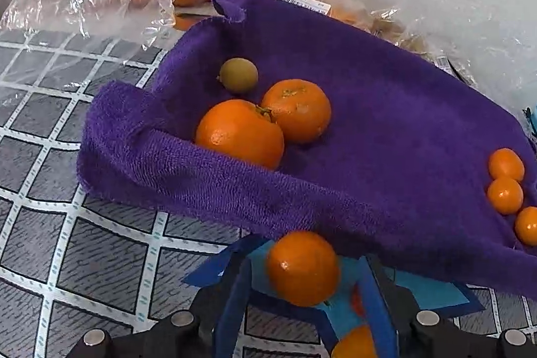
To place the round glossy orange mandarin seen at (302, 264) at the fuzzy purple towel seen at (395, 179), the robot would have to move it horizontally to the right in the image.
Pushing the round glossy orange mandarin to the dull yellow-brown little fruit seen at (238, 74) moves it, in depth from the camera, farther
With the dull yellow-brown little fruit seen at (238, 74) as the reference, the fuzzy purple towel seen at (395, 179) lies to the right in the picture.
toward the fuzzy purple towel seen at (395, 179), the camera-relative depth direction for the round glossy orange mandarin: farther
